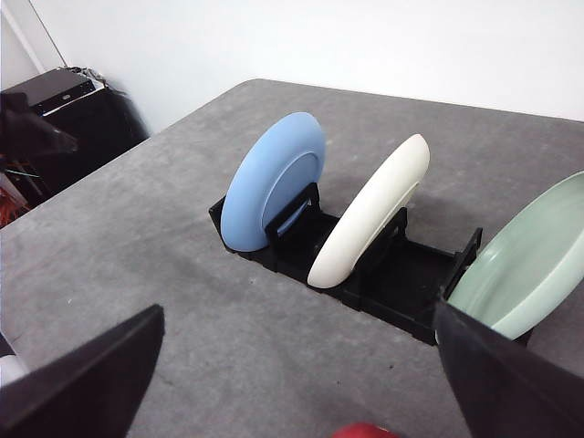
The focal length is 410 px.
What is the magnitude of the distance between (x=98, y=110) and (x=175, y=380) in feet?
4.938

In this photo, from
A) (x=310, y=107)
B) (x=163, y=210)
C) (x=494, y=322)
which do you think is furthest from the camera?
(x=310, y=107)

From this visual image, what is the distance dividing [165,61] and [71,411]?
55.85 inches

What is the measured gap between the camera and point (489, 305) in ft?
1.369

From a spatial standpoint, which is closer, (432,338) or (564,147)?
(432,338)

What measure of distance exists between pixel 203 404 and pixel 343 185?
1.269ft

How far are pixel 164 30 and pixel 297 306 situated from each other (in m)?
1.062

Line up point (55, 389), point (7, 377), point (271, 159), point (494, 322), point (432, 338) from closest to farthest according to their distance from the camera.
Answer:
point (55, 389)
point (494, 322)
point (432, 338)
point (271, 159)
point (7, 377)

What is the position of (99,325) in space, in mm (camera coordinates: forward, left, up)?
(555, 269, -144)

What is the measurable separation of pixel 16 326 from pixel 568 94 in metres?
0.902

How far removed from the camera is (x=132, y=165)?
88.5 centimetres

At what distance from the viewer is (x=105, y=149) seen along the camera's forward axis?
1735 mm

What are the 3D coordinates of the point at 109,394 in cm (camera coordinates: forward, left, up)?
(9.3, 4.3, -3.9)

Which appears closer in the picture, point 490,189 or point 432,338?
point 432,338

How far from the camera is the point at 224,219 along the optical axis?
1.572 feet

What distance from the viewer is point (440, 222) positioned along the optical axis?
56.6cm

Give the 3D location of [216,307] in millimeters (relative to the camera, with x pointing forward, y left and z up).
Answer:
(534, 108, -115)

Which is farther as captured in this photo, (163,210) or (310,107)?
(310,107)

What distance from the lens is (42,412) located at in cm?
7.2

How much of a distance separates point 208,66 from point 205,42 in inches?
2.96

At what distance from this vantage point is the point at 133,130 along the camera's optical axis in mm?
1838

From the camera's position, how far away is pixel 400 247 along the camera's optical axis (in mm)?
528

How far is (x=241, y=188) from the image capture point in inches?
17.81
